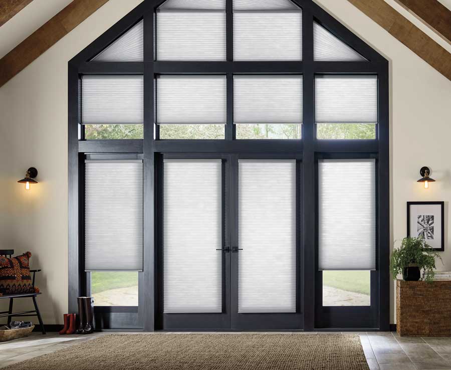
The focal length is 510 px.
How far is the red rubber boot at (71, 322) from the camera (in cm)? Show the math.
Opposite edges: (72, 313), (70, 334)
Actual size ≈ 25.2 cm
Apparent size = √((72 − 70)² + (334 − 313)²) = 21 px
Distance = focal length × actual size ÷ apparent size = 510 × 25.2 ÷ 21 = 612.0 cm
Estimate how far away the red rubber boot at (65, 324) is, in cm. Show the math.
Opposite edges: (67, 313), (62, 334)
Actual size ≈ 25.9 cm
Apparent size = √((67 − 62)² + (334 − 313)²) = 22 px
Distance = focal length × actual size ÷ apparent size = 510 × 25.9 ÷ 22 = 600.4 cm
